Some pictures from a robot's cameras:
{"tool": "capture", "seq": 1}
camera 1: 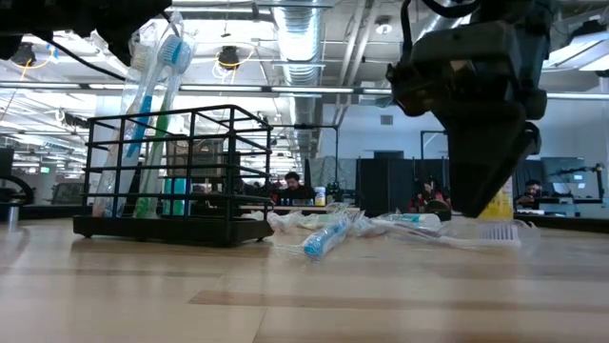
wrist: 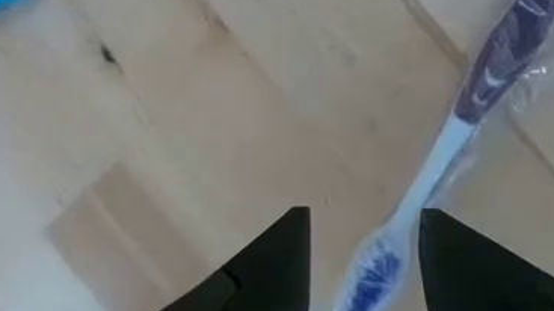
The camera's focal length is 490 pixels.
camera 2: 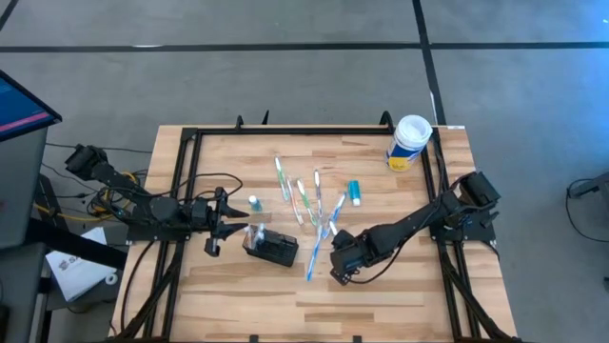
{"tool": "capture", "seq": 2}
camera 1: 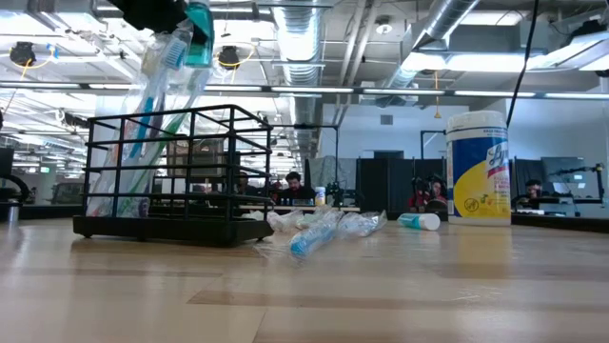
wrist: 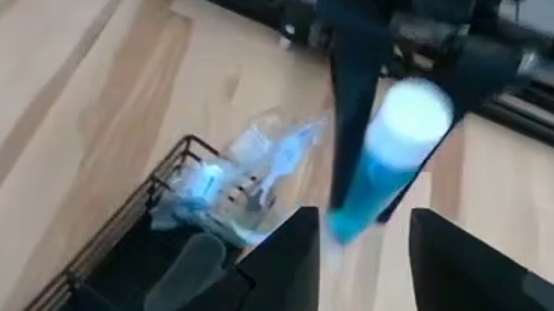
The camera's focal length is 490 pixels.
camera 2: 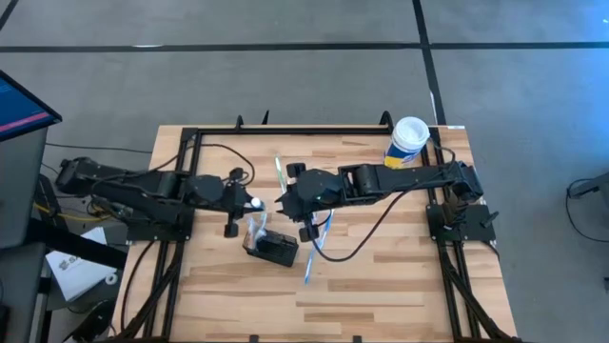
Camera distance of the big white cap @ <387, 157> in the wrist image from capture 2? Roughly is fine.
Approximately 16 centimeters
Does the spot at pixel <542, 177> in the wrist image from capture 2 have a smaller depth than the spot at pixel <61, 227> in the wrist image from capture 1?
Nope
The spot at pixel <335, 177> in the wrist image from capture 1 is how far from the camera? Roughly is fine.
Approximately 13 centimeters
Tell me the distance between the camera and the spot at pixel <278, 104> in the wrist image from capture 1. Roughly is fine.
Approximately 14 centimeters
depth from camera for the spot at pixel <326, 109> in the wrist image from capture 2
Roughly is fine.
Approximately 50 centimeters
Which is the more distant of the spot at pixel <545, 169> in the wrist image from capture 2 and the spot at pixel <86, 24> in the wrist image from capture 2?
The spot at pixel <545, 169> in the wrist image from capture 2
